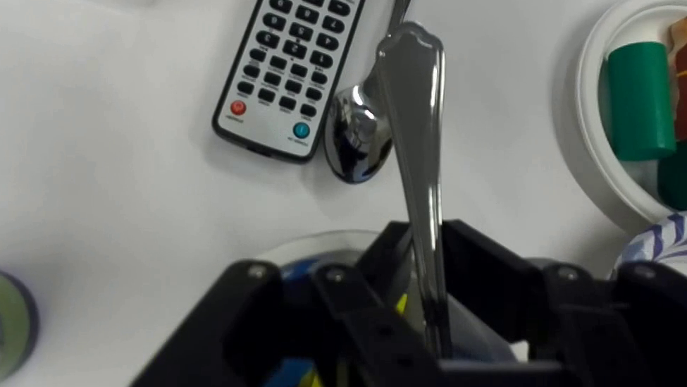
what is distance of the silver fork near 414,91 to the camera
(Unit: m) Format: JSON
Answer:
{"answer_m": 0.157}
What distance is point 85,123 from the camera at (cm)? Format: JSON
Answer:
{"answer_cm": 24.0}
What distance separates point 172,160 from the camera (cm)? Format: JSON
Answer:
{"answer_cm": 24.7}
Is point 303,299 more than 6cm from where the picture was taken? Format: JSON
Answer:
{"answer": true}
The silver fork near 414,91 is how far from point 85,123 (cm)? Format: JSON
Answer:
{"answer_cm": 16.6}
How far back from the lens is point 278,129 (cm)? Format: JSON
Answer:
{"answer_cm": 24.0}
